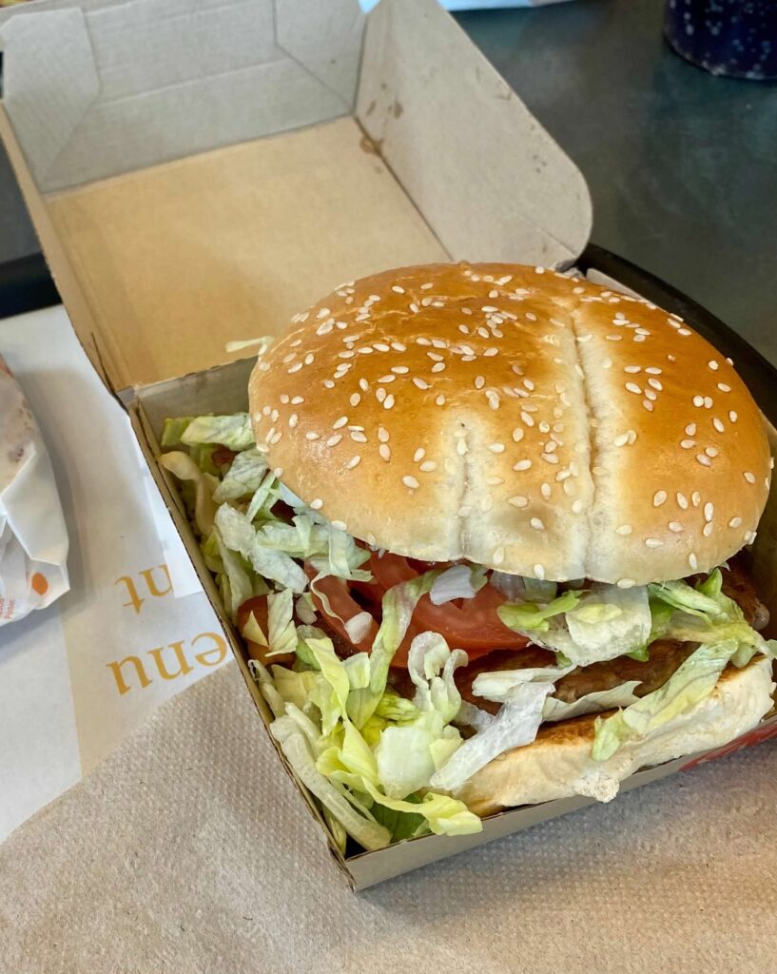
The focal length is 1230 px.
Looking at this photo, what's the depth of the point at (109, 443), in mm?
The depth is 354 millimetres.
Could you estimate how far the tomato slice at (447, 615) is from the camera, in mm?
Somewhere near 276 millimetres.
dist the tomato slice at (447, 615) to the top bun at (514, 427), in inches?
Around 1.9 inches, point to point.
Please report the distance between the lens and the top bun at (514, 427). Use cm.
Estimated at 25.6 centimetres.
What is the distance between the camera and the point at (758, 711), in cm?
About 26.7 centimetres.
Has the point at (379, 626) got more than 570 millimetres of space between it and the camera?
No.
